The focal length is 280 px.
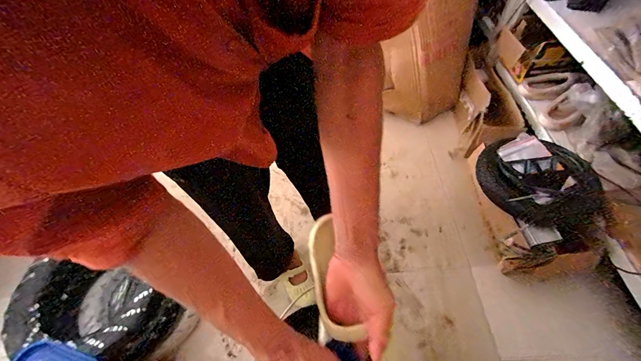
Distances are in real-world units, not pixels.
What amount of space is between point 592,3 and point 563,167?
0.652 metres

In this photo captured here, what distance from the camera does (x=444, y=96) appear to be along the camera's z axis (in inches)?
54.22

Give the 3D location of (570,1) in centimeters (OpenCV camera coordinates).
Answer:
(93.5, -66.9, 105.0)

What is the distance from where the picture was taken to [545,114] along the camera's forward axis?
1081mm

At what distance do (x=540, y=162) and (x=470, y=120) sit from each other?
40.1 cm

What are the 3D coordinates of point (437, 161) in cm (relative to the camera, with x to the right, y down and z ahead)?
(56.1, -9.4, 134.9)

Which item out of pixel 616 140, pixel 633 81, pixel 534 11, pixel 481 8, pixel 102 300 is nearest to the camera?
pixel 633 81

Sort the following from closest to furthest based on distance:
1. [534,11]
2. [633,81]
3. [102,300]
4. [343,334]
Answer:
[343,334] < [633,81] < [102,300] < [534,11]

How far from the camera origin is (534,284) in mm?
945

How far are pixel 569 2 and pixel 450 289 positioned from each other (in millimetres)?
1148

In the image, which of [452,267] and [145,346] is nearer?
[145,346]

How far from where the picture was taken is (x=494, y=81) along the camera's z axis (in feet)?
4.102

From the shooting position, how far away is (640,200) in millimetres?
829

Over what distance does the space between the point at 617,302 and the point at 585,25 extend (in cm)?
89.8

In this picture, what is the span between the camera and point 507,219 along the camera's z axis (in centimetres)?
90.2

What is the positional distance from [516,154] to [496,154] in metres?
0.070

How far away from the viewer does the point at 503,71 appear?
1229 mm

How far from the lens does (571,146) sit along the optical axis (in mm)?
1014

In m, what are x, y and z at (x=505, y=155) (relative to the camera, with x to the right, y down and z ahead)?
(0.643, -0.088, 0.973)

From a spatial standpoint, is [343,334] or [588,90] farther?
[588,90]

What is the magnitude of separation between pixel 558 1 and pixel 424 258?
1.066 m

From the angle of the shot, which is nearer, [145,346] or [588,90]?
[145,346]

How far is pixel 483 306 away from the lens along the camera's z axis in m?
0.976
